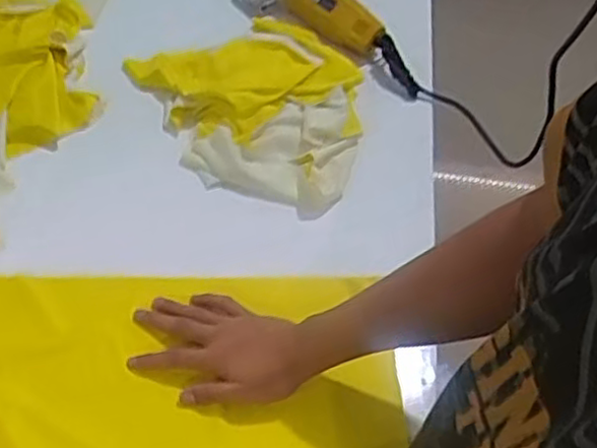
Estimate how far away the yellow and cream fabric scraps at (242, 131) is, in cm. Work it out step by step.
Edge pixels: (124, 71), (362, 71)
Physical size ≈ 32.3 cm
Size in pixels = 362 − 124 = 238 px
Focal length ≈ 710 px
Depth = focal length × physical size ÷ size in pixels = 710 × 32.3 ÷ 238 = 96.4 cm
